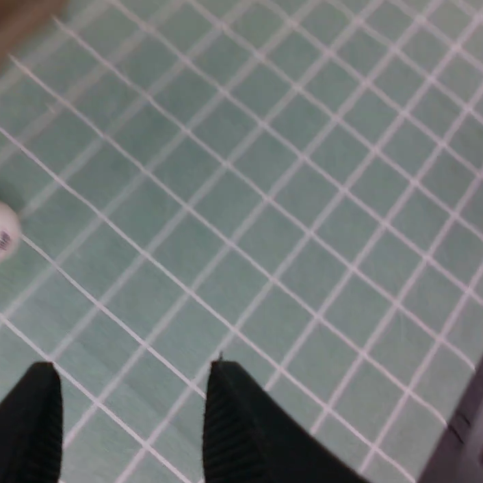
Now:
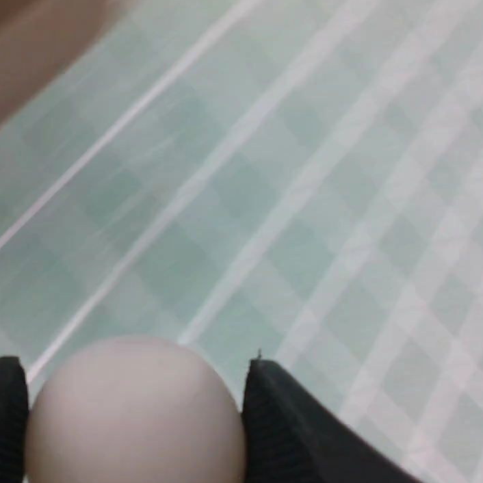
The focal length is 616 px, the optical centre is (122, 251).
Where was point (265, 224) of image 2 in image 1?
[182, 136]
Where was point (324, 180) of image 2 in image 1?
[218, 111]
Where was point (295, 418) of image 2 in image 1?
on the gripper
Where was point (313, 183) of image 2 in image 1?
[211, 113]
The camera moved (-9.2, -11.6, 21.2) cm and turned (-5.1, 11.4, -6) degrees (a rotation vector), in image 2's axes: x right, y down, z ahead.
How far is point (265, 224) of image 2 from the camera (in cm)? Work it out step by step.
Match in image 1: (182, 136)
Lens distortion: small
Corrected for the turn = (182, 136) rotated by (5.1, -11.4, 6) degrees = (74, 79)
Shift in x = 74 - 265 = -191 px
Pixels from centre = 74 - 122 = -48 px
Depth = (focal length * move right - pixels from centre * move ahead) / shift = (616 * (-9.2) - (-48) * 21.2) / (-191) = (-5667.2 - (-1017.6)) / (-191) = -4649.6 / (-191) = 24.3 cm
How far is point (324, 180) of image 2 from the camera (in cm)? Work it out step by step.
Match in image 1: (218, 111)
Lens distortion: small
Corrected for the turn = (218, 111) rotated by (5.1, -11.4, 6) degrees = (113, 59)
Shift in x = 113 - 324 = -211 px
Pixels from centre = 113 - 122 = -9 px
Depth = (focal length * move right - pixels from centre * move ahead) / shift = (616 * (-9.2) - (-9) * 21.2) / (-211) = (-5667.2 - (-190.8)) / (-211) = -5476.4 / (-211) = 26.0 cm
